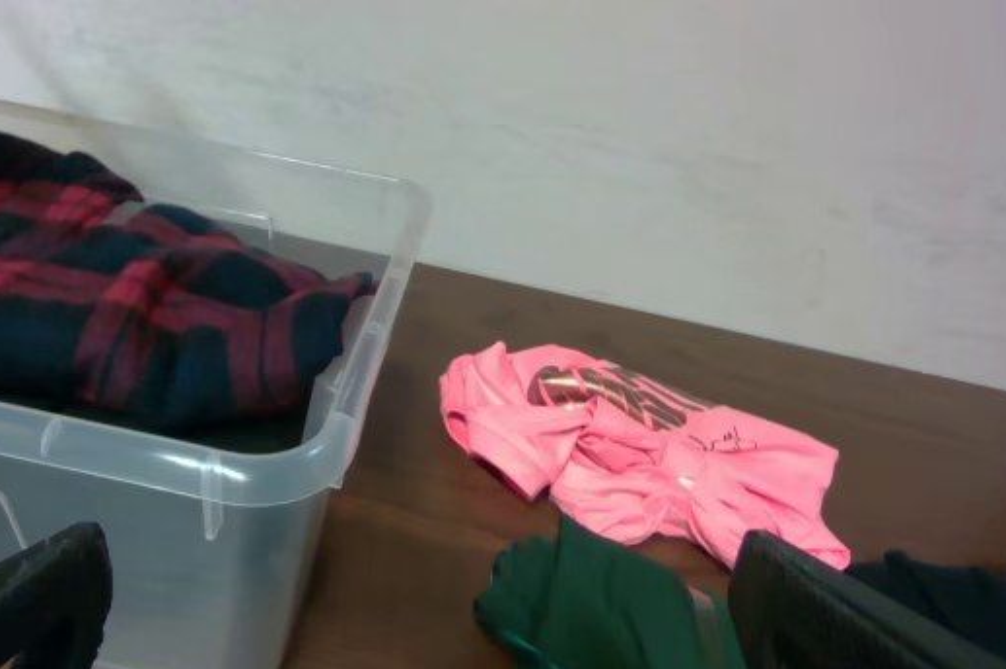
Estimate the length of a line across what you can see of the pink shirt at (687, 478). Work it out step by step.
Physical span ~ 22.4 cm
Edge pixels: (442, 389), (830, 531)
Span in the image = sqrt((830 - 442)**2 + (531 - 389)**2) = 413 px
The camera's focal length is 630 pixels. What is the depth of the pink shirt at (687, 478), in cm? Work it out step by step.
Depth = focal length * physical span / span in the image = 630 * 22.4 / 413 = 34.2 cm
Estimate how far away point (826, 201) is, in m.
0.551
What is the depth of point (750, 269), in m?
0.588
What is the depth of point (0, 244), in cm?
30.3
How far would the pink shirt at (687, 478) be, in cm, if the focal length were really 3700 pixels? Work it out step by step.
Depth = focal length * physical span / span in the image = 3700 * 22.4 / 413 = 200.7 cm
